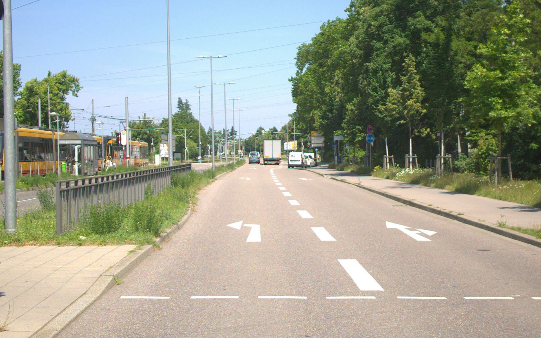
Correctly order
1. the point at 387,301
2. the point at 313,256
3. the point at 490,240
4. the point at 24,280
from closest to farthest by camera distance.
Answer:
the point at 387,301 < the point at 24,280 < the point at 313,256 < the point at 490,240

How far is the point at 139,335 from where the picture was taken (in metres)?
7.99

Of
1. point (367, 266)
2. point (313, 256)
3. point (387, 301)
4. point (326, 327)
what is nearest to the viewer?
point (326, 327)

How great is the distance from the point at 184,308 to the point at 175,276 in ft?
7.70

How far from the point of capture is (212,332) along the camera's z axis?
320 inches

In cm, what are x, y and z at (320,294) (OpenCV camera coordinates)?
(55, 136, 1027)

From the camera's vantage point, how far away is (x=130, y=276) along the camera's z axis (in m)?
11.4

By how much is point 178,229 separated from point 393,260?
5.27m

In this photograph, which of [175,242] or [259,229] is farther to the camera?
[259,229]

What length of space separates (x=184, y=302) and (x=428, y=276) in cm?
338

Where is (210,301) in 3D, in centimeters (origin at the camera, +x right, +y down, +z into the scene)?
(-59, 137, 981)

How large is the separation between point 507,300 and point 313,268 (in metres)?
3.27

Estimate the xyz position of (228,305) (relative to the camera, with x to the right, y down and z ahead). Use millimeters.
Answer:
(-395, 1365, 9453)

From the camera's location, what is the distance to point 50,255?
43.5ft

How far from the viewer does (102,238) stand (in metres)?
15.0

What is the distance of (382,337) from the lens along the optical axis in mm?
7860

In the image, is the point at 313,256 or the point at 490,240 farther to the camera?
the point at 490,240

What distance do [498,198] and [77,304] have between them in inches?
827

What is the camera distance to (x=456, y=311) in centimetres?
932

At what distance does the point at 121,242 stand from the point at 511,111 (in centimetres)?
1841

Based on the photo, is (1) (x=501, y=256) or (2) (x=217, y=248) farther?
(2) (x=217, y=248)

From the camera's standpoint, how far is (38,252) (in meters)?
13.8

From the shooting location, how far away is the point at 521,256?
556 inches
